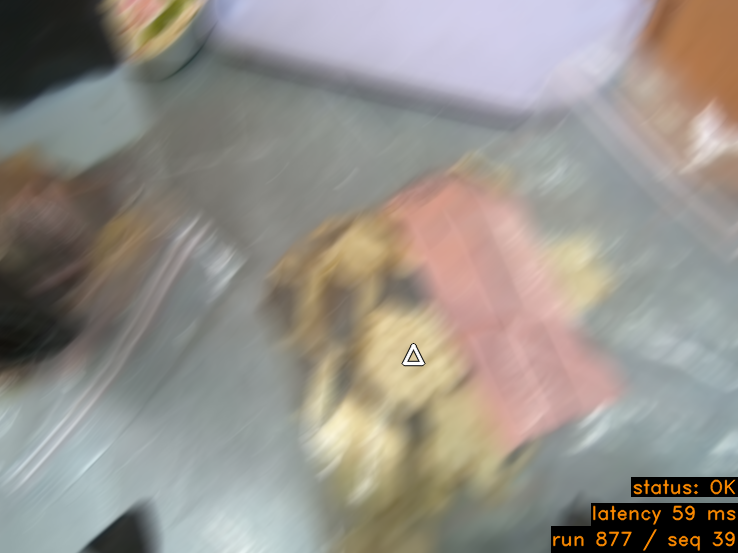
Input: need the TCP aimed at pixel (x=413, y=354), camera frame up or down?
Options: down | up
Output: up
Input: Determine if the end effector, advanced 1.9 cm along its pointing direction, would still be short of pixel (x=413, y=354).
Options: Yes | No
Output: Yes
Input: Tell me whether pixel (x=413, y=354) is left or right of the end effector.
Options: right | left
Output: right
